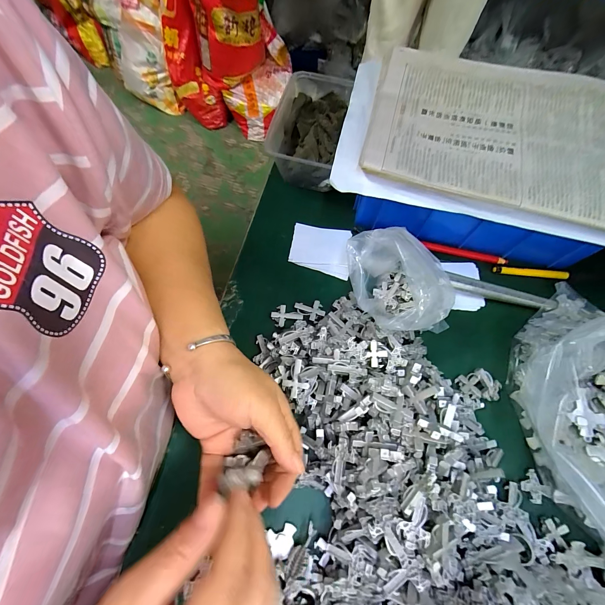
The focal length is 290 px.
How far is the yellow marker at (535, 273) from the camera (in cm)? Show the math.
Edge pixels: (491, 269), (569, 276)
Physical span across the view ≈ 9.5 cm
Span in pixels = √((569 - 491)² + (276 - 269)²) = 78 px
Distance = focal length × physical span / span in pixels = 290 × 9.5 / 78 = 35.3 cm
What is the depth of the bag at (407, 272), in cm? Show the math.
Edge pixels: (349, 278), (449, 279)
Physical span across the view ≈ 10.0 cm
Span in pixels = √((449 - 349)² + (279 - 278)²) = 100 px
Distance = focal length × physical span / span in pixels = 290 × 10.0 / 100 = 29.0 cm
